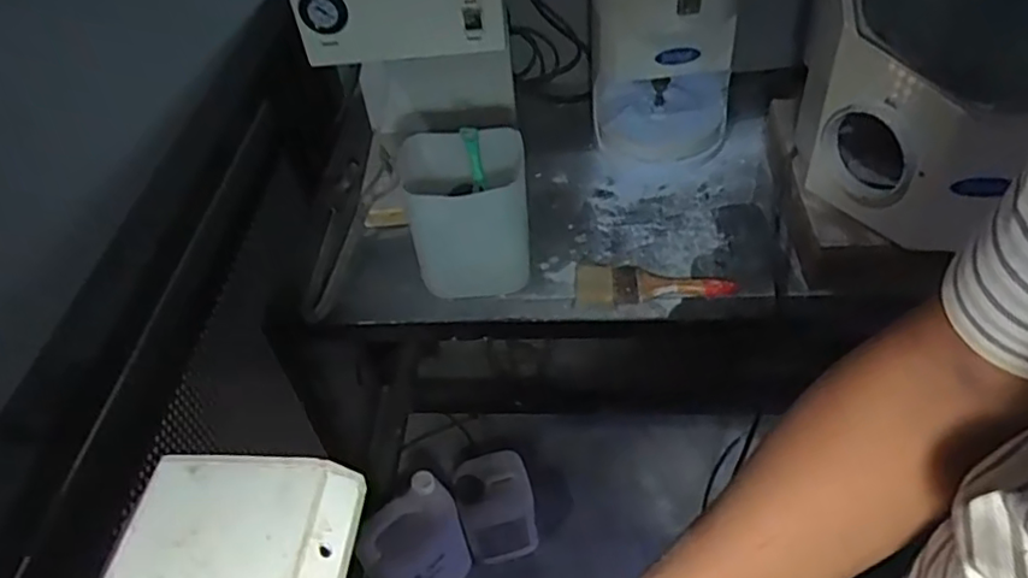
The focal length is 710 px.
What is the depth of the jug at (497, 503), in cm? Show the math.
Opposite edges: (483, 454), (513, 559)
Physical size ≈ 21.0 cm
Apparent size = √((513 − 483)² + (559 − 454)²) = 109 px
Distance = focal length × physical size / apparent size = 710 × 21.0 / 109 = 136.8 cm
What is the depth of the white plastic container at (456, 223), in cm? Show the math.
Opposite edges: (466, 128), (466, 297)
Physical size ≈ 21.5 cm
Apparent size = 297 − 128 = 169 px
Distance = focal length × physical size / apparent size = 710 × 21.5 / 169 = 90.3 cm
